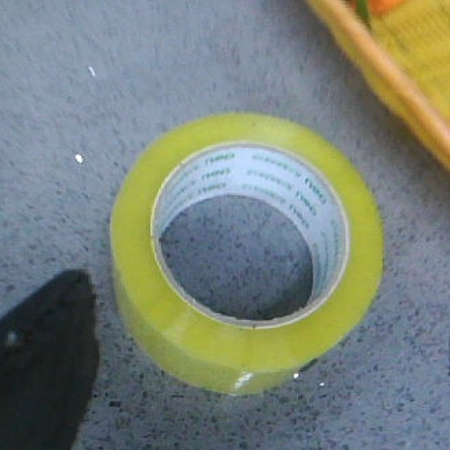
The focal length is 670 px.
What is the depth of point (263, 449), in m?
0.275
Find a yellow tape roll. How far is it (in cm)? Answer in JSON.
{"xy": [259, 156], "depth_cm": 29.6}
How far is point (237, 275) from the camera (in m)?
0.309
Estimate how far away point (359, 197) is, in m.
0.290
